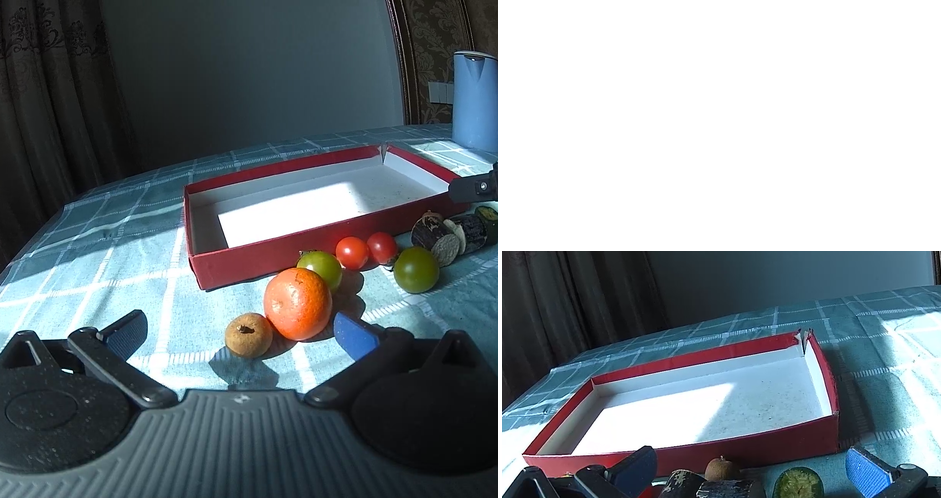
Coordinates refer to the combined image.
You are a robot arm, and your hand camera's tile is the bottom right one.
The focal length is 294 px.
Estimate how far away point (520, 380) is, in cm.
77.2
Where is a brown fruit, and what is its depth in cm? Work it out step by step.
Position in the image: (722, 468)
Endpoints: (705, 470), (737, 466)
Apparent size = sqrt((737 - 705)**2 + (470 - 466)**2) = 32 px
True size ~ 2.3 cm
Distance = focal length * true size / apparent size = 294 * 2.3 / 32 = 21.1 cm
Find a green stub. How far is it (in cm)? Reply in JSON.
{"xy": [798, 496], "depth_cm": 15.6}
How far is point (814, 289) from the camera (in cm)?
111.0
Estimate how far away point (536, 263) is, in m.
0.734
